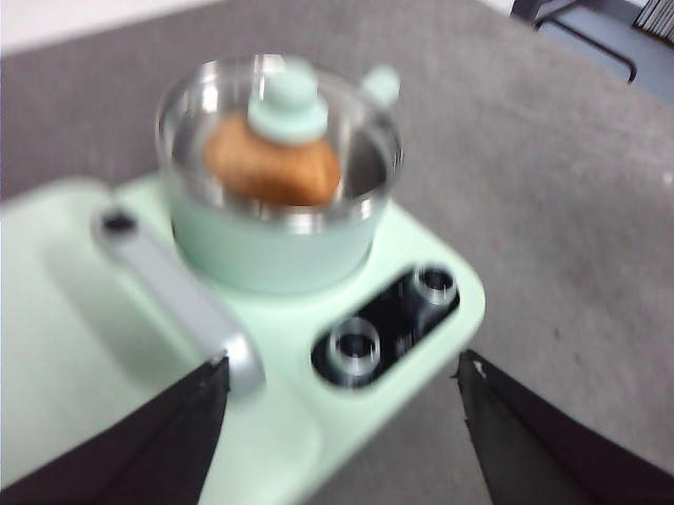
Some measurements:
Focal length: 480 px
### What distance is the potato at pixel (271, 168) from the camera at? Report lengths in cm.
30.6cm, roughly.

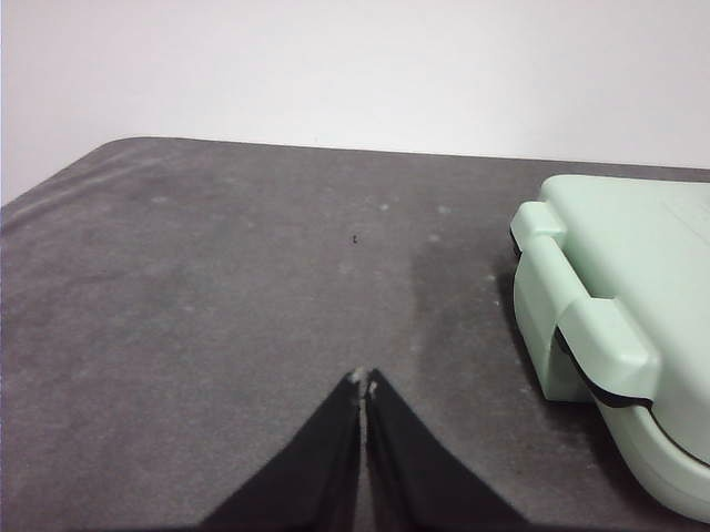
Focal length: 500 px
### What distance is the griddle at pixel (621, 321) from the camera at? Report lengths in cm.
23.7cm, roughly.

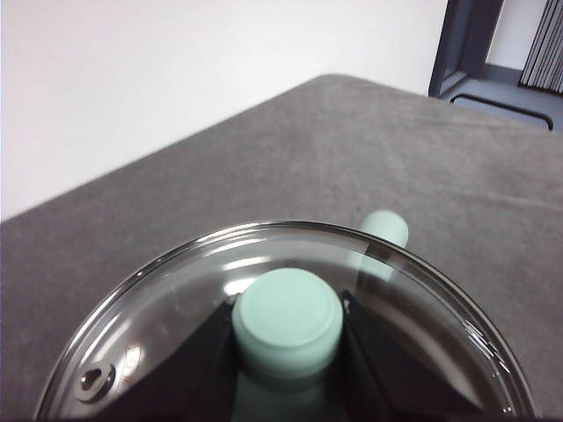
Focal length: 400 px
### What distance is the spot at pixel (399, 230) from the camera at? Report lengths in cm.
25.3cm, roughly.

